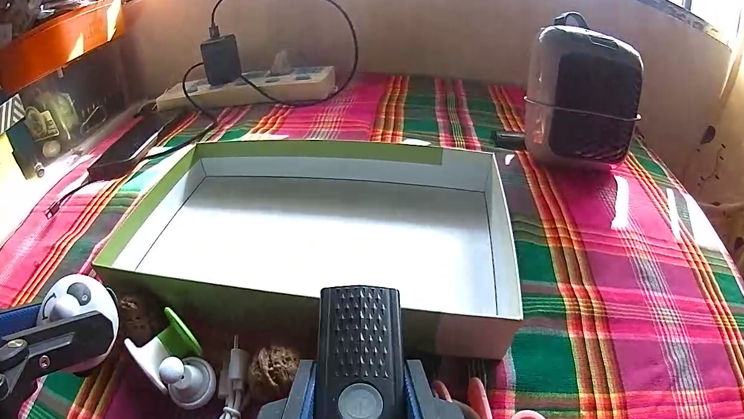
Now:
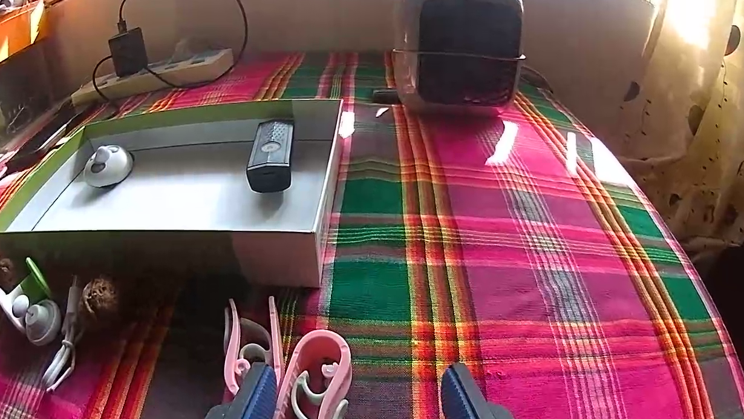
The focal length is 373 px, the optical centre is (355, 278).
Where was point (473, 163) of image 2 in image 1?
[602, 227]
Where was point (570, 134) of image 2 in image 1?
[669, 191]
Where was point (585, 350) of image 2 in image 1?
[695, 415]
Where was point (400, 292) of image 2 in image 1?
[567, 365]
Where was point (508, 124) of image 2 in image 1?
[619, 180]
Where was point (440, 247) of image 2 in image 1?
[592, 320]
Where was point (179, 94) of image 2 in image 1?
[285, 111]
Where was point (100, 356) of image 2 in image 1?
out of view
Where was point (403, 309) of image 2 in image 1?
[571, 382]
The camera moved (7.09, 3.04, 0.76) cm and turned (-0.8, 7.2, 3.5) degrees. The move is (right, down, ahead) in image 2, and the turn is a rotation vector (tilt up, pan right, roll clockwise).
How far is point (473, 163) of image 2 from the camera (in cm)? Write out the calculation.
Match in image 1: (602, 227)
Lens distortion: too large to triangulate
Estimated depth ≈ 25.8 cm
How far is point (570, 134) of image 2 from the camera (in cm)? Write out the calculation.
Match in image 1: (669, 191)
Lens distortion: too large to triangulate
Estimated depth ≈ 31.7 cm
